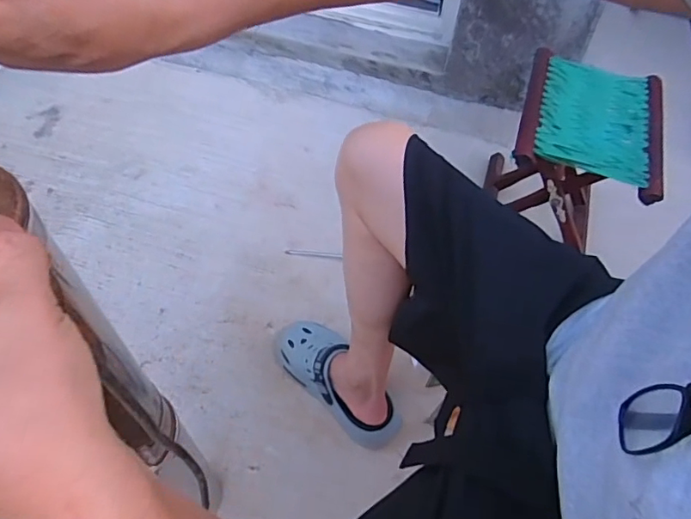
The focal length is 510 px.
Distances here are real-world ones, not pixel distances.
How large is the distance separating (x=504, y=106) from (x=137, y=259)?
0.91m

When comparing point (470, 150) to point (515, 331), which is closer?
point (515, 331)

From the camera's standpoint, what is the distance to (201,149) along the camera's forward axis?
1169mm

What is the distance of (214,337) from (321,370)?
0.760 feet

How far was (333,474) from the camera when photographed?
80.0 cm

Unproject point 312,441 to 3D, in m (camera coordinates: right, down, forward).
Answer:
(-0.054, 0.295, 0.830)

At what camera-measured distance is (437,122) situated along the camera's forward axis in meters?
1.26

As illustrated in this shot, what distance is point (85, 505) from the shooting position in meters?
0.17

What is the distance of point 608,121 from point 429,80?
0.47 m

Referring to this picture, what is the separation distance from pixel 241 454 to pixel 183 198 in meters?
0.55

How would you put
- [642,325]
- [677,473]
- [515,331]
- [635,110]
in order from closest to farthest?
1. [677,473]
2. [642,325]
3. [515,331]
4. [635,110]

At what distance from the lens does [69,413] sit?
6.75 inches

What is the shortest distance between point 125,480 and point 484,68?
1.21 meters

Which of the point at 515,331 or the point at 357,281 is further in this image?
the point at 357,281

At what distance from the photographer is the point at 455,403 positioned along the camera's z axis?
0.51 meters

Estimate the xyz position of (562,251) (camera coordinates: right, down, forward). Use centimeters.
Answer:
(23.2, -0.9, 54.5)

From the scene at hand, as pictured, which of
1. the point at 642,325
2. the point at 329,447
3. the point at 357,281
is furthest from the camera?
the point at 329,447

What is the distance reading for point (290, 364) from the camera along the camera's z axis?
861 millimetres

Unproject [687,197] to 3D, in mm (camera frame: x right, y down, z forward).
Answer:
(830, -151, 1238)

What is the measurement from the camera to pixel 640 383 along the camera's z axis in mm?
326

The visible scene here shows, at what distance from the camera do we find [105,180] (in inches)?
43.13

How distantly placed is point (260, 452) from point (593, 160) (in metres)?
0.71

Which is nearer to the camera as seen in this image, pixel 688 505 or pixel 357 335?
pixel 688 505
